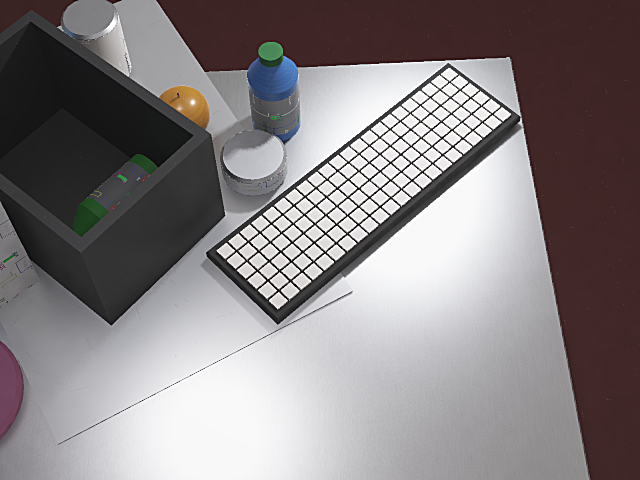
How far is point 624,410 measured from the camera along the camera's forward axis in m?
1.82

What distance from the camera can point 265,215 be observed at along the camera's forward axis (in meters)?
1.29

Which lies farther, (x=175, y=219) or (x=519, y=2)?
(x=519, y=2)

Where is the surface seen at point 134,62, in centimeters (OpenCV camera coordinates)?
(-25.8, -24.7, 144.1)

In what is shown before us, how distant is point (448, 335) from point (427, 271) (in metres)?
0.09

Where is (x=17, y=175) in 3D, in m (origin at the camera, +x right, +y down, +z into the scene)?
(-0.392, -0.083, 1.341)

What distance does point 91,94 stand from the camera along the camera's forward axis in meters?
1.29

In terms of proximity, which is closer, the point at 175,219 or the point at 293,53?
the point at 175,219

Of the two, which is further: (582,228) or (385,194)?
(582,228)

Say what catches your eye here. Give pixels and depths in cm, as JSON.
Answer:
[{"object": "bottle", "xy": [274, 92], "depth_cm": 128.4}]

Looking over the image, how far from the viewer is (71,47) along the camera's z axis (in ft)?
4.04

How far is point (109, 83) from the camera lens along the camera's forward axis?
1.22 m

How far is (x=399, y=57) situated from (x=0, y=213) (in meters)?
1.29

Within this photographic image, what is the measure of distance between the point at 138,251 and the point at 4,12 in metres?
1.37

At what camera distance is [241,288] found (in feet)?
4.08

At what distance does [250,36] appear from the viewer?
2.29 meters

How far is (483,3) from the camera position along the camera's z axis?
2.33 metres

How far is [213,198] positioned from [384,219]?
21.2 cm
